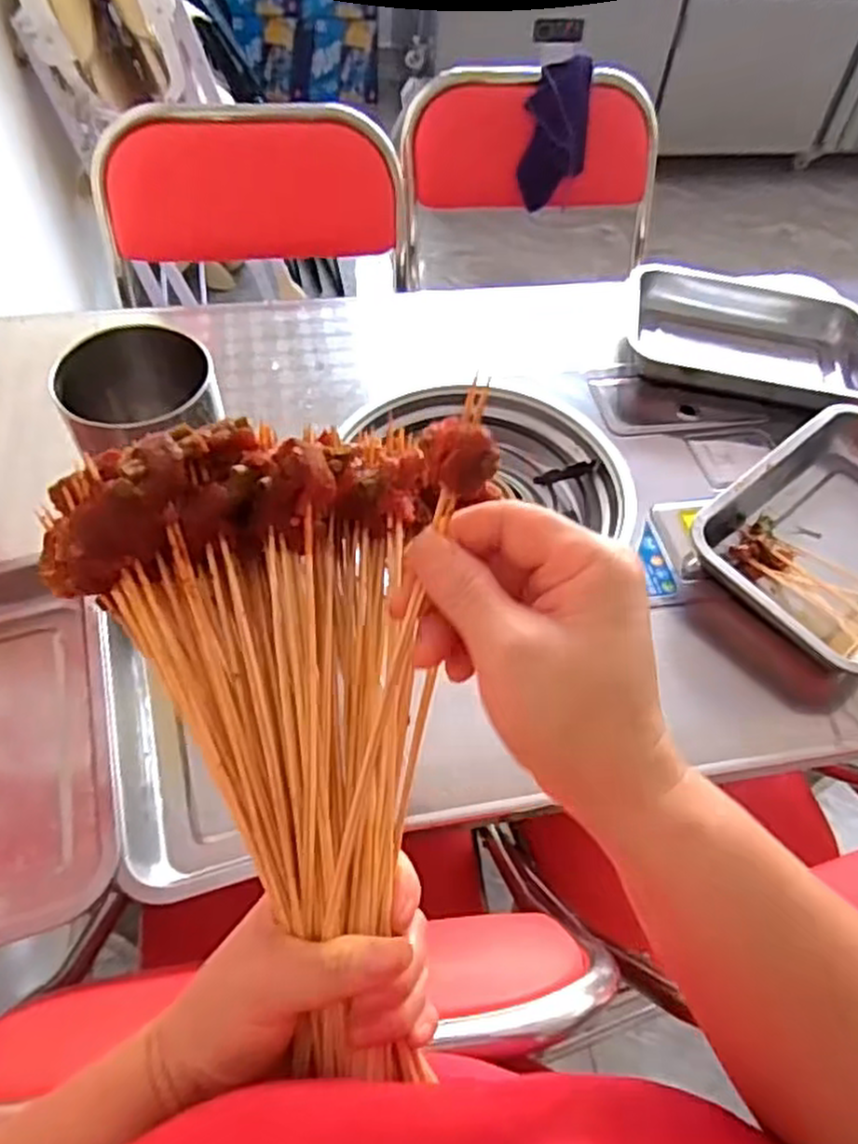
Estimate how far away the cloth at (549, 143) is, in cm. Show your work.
Opposite edges: (567, 58), (544, 207)
Real size ≈ 23.7 cm
Size in the image = sqrt((567 - 544)^2 + (207 - 58)^2) = 151 px
Focal length ≈ 740 px
Distance from the camera = focal length * real size / size in the image = 740 * 23.7 / 151 = 116.1 cm
